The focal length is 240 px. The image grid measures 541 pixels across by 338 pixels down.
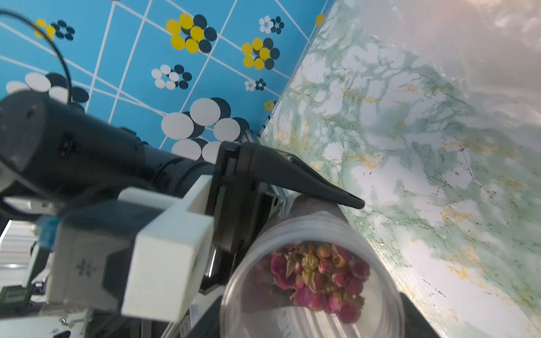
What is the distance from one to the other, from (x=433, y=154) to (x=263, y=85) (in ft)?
1.612

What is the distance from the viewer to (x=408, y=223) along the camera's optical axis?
0.948ft

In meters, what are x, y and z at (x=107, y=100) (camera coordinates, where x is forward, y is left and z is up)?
(0.597, 0.364, 0.144)

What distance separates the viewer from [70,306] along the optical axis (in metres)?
0.089

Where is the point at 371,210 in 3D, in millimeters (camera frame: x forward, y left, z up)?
(336, -153, -59)

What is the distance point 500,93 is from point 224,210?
0.163m

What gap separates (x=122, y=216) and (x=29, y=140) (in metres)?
0.088

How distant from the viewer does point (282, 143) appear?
55.6 centimetres

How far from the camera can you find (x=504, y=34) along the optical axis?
0.081m

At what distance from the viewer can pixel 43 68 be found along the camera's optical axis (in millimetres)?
537

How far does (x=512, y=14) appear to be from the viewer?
76 mm

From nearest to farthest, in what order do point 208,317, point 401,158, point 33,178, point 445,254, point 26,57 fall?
point 208,317, point 33,178, point 445,254, point 401,158, point 26,57

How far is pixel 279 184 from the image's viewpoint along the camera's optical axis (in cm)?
15.4

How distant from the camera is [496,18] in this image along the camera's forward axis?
3.18 inches

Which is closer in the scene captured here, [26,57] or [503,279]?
[503,279]

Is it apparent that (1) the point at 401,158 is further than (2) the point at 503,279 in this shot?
Yes

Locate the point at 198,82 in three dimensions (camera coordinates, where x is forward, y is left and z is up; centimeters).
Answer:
(62.4, 17.4, 20.1)

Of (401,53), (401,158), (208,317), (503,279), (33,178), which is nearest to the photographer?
(208,317)

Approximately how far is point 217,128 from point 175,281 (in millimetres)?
648

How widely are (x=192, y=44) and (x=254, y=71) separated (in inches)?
6.10

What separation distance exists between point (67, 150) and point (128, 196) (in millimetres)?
68

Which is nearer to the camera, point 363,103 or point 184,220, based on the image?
point 184,220

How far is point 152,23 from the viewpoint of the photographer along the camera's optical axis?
53.6 centimetres
